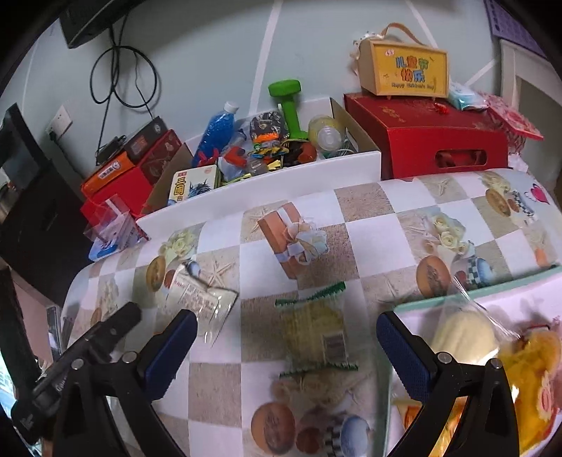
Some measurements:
> What depth does the camera see the white cardboard box at (281, 176) at?
roughly 27.2 centimeters
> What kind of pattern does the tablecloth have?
It has beige and white checks with printed shells, starfish and pebbles.
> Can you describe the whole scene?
A table covered with a patterned cloth holds a few small packages in the middle, with dark gripper fingers reaching in from the bottom. Behind them is a white box filled with assorted things, next to a red box with a yellow box on top. Part of another container with yellow items is at the lower right, and a pale wall stands behind the table.
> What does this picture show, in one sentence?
A robot gripper's dark fingers reach over a table with a patterned cloth, where small packages lie in front of a box of assorted items.
